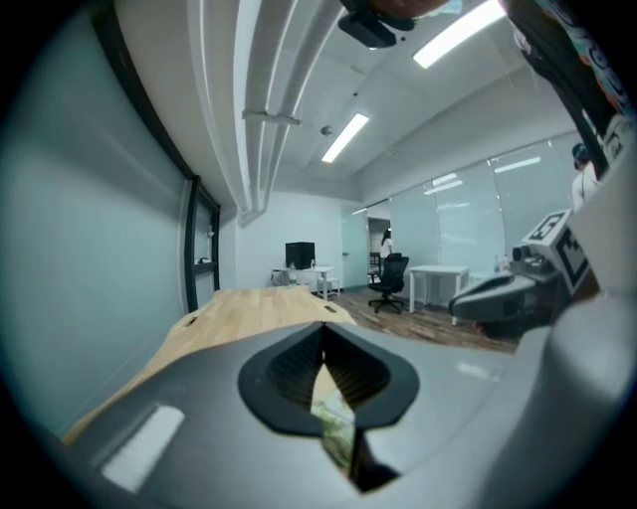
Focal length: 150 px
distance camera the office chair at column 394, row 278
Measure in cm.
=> 261.6 cm
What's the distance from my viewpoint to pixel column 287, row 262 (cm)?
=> 280.0 cm
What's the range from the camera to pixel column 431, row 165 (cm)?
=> 240.4 cm
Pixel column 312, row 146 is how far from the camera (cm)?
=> 296.4 cm
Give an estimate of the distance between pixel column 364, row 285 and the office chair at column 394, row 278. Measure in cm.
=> 170.4 cm
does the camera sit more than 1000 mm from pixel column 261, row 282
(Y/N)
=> Y
